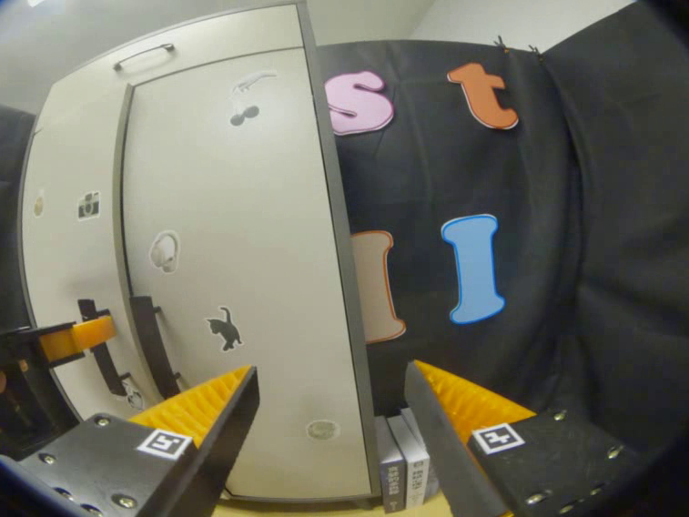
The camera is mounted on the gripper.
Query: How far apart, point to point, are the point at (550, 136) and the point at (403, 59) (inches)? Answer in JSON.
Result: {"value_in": 20.0}
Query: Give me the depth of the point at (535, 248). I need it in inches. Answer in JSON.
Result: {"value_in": 26.0}
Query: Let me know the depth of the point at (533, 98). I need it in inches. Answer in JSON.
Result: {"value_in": 24.0}
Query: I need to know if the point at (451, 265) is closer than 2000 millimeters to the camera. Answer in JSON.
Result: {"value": true}
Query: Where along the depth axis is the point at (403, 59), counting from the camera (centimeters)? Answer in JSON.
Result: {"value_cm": 69.0}
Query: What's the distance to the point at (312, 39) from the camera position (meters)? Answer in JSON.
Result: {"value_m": 0.306}
